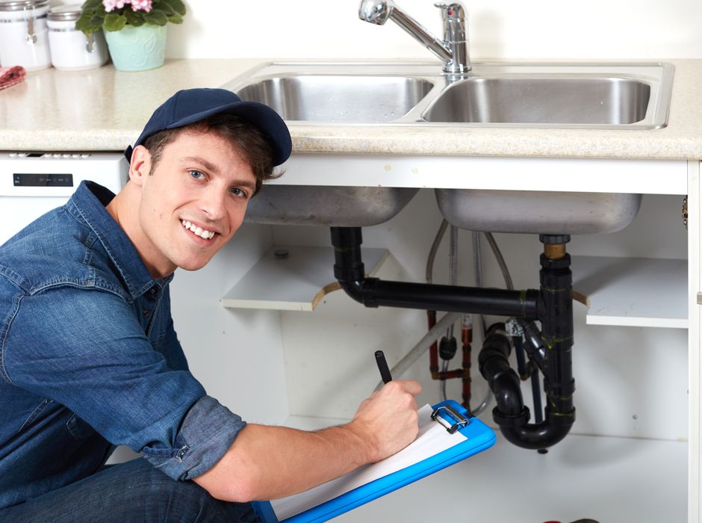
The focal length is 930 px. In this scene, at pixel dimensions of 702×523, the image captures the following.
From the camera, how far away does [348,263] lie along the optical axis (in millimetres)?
2021

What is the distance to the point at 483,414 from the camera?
2.41 meters

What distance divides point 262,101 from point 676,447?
1.30m

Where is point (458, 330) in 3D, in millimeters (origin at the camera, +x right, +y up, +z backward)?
(271, -173, -2322)

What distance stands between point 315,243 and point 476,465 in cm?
68

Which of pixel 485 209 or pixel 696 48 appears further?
pixel 696 48

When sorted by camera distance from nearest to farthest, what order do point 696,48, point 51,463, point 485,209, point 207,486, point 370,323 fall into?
point 207,486 < point 51,463 < point 485,209 < point 696,48 < point 370,323

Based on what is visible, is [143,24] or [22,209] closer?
[22,209]

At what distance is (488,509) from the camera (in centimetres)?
208

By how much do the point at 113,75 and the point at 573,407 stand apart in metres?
1.26

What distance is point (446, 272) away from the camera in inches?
89.7

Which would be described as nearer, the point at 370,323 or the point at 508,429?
the point at 508,429

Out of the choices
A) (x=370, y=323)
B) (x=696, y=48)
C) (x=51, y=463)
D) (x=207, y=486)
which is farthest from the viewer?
(x=370, y=323)

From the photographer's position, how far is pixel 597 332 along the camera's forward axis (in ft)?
7.32

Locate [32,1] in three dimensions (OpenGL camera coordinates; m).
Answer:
(-0.73, 0.60, -2.13)

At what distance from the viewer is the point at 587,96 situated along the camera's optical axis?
1.92 m

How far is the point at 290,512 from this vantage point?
4.18 ft

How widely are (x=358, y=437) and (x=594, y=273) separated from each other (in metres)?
0.97

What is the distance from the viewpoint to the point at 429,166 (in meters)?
1.54

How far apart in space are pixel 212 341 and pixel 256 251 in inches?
13.6

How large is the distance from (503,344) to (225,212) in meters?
1.04

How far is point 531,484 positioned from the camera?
7.10ft

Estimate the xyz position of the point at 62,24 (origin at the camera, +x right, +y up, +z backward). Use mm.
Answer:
(-668, 548, -2141)
